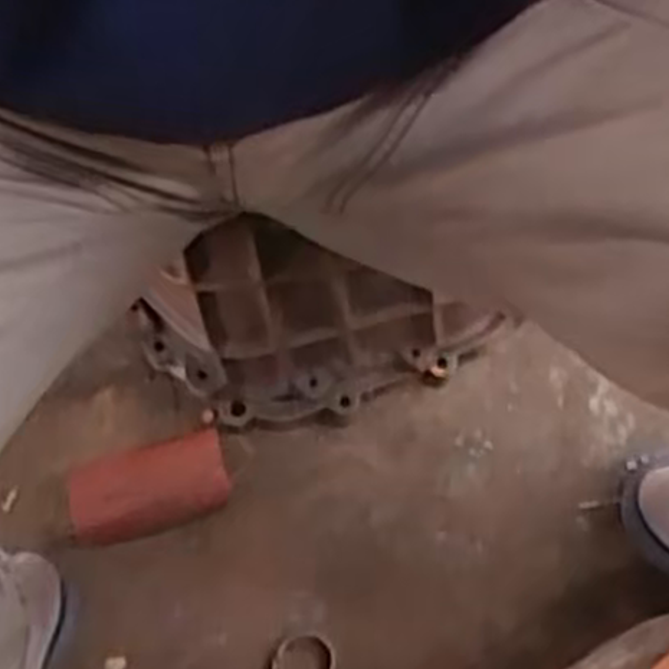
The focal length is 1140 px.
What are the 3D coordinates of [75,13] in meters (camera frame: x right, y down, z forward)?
(-0.083, -0.104, 0.378)

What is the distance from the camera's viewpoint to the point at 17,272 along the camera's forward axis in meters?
0.428

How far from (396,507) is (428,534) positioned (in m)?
0.028

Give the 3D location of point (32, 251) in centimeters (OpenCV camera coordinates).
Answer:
(-11.2, -3.1, 43.6)

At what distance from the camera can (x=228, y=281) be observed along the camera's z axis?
655 mm

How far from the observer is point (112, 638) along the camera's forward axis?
74.8cm

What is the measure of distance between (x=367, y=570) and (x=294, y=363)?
147 mm

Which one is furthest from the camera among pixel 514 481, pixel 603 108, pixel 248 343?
pixel 514 481

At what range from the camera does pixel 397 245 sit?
0.479m

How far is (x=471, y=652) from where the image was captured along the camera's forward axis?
0.733 metres

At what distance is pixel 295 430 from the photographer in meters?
0.793

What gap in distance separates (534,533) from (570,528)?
25mm

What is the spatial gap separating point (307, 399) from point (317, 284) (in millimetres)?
136

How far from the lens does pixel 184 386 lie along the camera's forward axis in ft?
2.644

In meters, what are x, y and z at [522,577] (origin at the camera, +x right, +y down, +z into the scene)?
(0.125, 0.162, 0.750)

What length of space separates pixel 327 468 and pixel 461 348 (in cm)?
12.4

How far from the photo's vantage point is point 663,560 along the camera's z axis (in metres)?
0.726

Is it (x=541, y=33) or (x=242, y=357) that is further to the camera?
(x=242, y=357)

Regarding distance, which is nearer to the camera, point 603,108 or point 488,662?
point 603,108

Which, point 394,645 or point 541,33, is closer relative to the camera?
point 541,33

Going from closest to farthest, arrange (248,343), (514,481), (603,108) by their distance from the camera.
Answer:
(603,108)
(248,343)
(514,481)

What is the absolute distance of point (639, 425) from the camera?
2.571 feet

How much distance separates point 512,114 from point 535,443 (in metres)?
0.405
